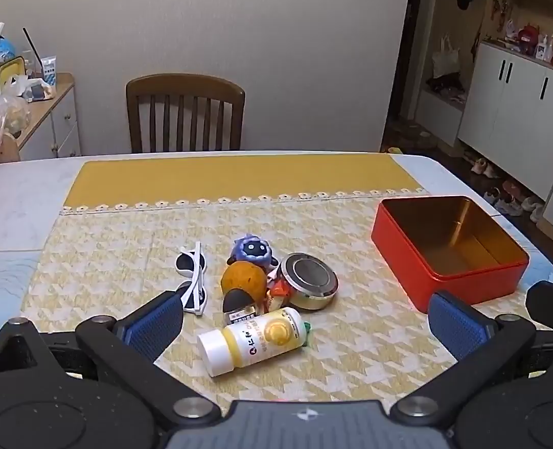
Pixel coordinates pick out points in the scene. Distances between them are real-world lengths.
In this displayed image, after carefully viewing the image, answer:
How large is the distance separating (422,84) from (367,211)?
2.879 m

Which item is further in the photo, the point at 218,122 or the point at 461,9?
the point at 461,9

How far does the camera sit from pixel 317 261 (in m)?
0.476

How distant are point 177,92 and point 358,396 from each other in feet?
3.840

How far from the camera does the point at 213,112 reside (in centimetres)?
129.1

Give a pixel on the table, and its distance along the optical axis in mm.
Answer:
(3, 214), 544 mm

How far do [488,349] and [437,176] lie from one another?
0.780 metres

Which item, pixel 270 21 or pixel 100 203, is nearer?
pixel 100 203

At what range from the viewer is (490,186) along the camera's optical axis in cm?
237.1

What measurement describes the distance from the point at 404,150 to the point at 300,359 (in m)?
2.711

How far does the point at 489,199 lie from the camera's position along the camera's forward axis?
7.046ft

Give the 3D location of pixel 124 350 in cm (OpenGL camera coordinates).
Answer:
(-3.5, -2.9, -8.1)

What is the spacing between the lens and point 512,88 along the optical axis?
2043mm

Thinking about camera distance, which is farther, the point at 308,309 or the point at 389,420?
the point at 308,309

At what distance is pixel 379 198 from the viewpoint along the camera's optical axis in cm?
68.2

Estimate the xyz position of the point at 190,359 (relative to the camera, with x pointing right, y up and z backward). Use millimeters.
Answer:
(-91, -141, -377)

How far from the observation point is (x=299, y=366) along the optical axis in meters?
0.381

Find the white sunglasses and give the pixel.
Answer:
(193,278)

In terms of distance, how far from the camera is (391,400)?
348mm
